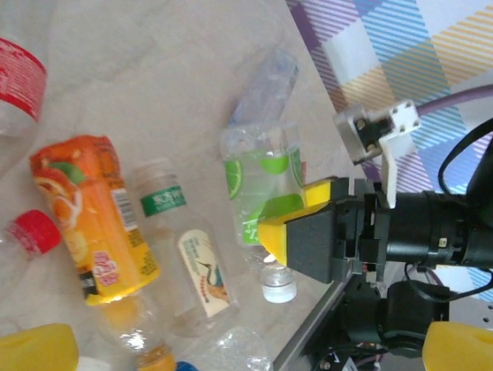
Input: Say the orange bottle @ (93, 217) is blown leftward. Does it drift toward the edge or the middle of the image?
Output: The edge
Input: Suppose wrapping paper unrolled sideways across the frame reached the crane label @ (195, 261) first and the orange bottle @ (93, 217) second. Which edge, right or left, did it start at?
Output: Right
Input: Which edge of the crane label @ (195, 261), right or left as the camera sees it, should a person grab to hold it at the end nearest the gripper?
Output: Right
